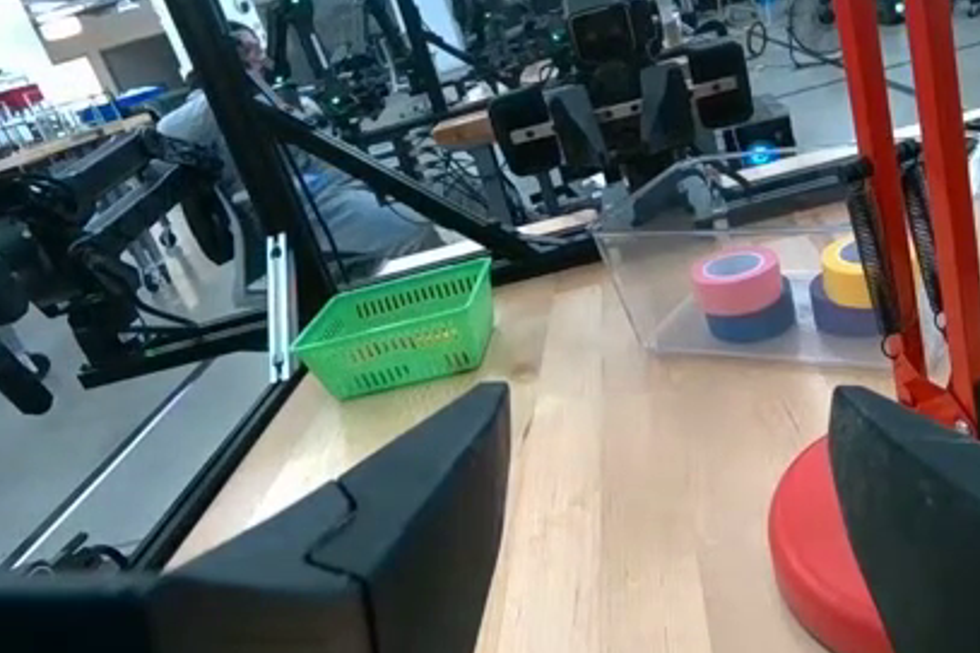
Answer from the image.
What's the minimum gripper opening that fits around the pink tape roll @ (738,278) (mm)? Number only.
57
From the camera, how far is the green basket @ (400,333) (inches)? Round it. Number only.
23
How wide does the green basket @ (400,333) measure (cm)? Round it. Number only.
15
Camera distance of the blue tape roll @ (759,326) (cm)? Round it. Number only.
49
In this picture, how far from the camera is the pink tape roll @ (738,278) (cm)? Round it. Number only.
48
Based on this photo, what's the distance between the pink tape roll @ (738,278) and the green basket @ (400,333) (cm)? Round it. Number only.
27
